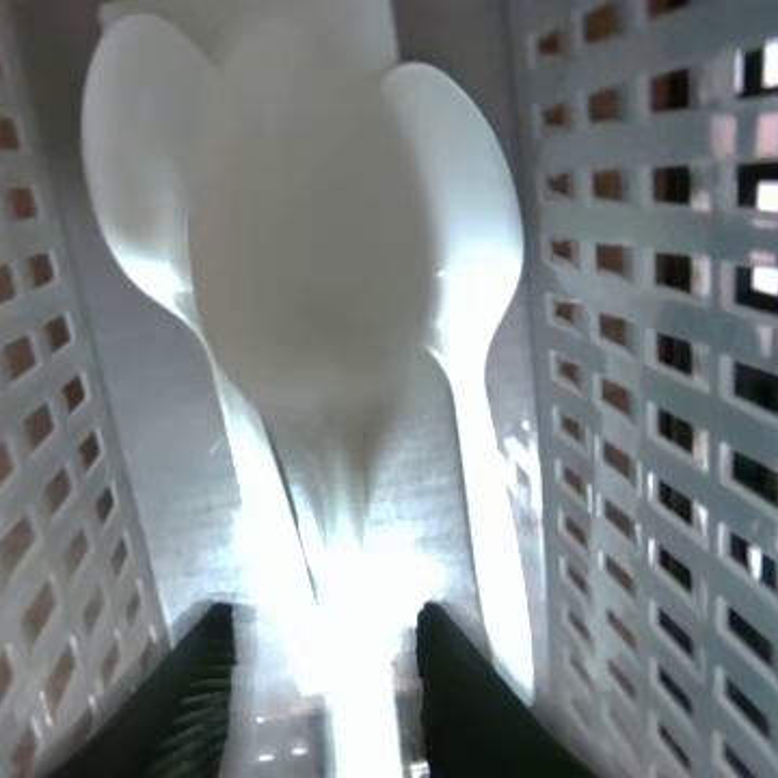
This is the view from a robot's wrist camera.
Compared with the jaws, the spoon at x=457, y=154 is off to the right.
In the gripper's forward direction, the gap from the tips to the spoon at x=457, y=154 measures 3.5 in.
